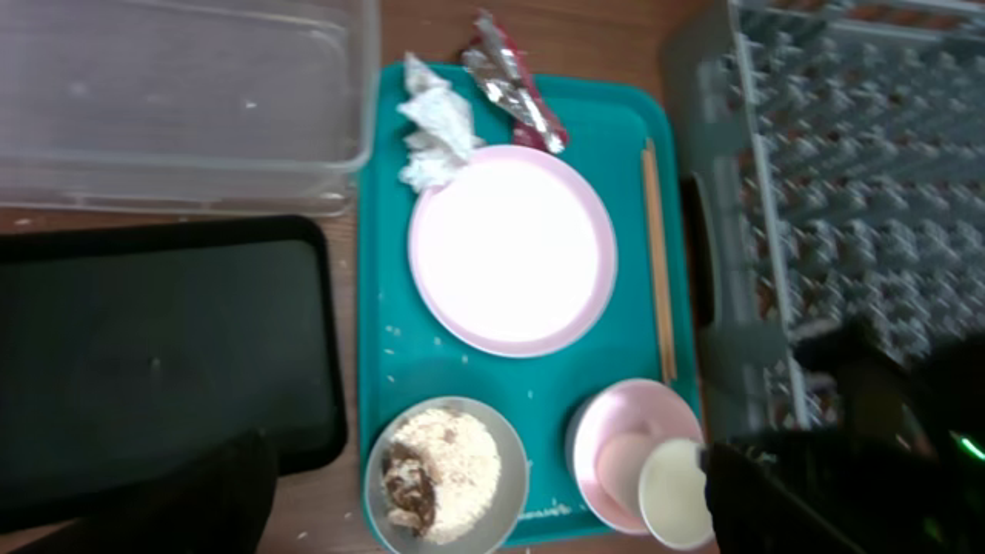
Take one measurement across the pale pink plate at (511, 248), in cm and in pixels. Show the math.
Physical span ≈ 18.5 cm
Opposite edges: (435, 317), (594, 192)
Apparent span = √((594 − 435)² + (317 − 192)²) = 202 px
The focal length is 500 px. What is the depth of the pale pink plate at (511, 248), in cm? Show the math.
Distance from the camera = focal length × physical span ÷ apparent span = 500 × 18.5 ÷ 202 = 45.8 cm
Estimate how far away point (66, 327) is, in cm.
35.4
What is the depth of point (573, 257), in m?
0.464
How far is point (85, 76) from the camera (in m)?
0.383
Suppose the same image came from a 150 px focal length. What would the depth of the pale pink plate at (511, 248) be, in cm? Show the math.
Distance from the camera = focal length × physical span ÷ apparent span = 150 × 18.5 ÷ 202 = 13.7 cm
